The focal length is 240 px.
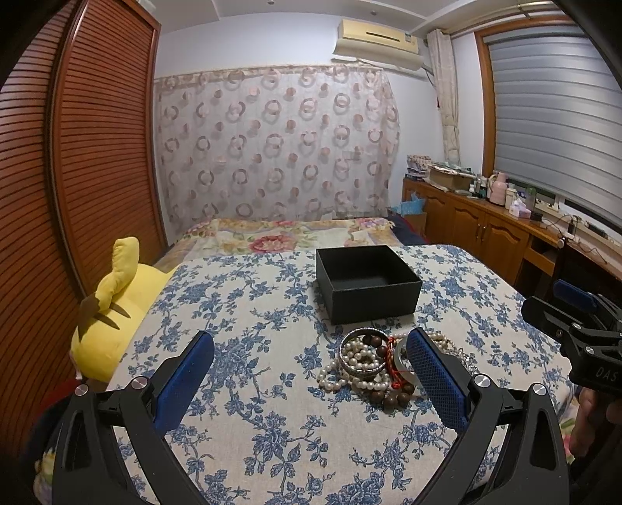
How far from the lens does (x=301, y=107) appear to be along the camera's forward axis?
1.822 meters

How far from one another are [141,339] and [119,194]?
0.874 meters

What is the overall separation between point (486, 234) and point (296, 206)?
65.67 inches

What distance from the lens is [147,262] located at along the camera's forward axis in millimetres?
1036

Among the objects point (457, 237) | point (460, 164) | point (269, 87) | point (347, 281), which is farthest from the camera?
point (460, 164)

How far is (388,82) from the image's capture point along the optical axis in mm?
1759

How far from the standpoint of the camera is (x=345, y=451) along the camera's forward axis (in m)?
0.160

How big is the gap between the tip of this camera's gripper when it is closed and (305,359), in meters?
0.151

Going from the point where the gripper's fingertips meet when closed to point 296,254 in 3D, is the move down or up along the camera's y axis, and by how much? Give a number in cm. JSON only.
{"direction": "up", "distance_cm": 5.6}

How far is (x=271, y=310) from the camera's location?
1.120 feet

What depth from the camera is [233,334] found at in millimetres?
295

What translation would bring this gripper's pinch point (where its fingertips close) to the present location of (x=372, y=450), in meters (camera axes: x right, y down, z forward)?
(0.055, 0.129, 0.028)

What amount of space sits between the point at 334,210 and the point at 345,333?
6.934ft

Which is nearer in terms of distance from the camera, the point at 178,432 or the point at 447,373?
the point at 447,373

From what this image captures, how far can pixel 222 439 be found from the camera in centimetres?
16.5

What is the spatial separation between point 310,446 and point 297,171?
2.180m

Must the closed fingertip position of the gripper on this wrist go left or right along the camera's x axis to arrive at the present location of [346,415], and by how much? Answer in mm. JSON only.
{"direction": "right", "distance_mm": 35}

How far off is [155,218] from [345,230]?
1.130 metres

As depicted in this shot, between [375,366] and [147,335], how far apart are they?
308 millimetres

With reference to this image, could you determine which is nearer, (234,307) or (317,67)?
(234,307)

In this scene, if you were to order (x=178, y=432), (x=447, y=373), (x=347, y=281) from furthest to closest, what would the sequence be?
1. (x=347, y=281)
2. (x=178, y=432)
3. (x=447, y=373)

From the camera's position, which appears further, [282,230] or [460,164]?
[460,164]

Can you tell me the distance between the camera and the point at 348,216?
2.344 m

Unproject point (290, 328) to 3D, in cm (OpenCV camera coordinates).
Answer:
(-2.7, 8.4, 30.9)

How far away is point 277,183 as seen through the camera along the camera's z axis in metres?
2.112

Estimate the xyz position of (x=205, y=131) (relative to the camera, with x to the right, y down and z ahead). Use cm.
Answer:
(-94.3, -119.9, 176.0)

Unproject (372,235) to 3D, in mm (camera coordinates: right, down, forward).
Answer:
(359, -167, 1358)
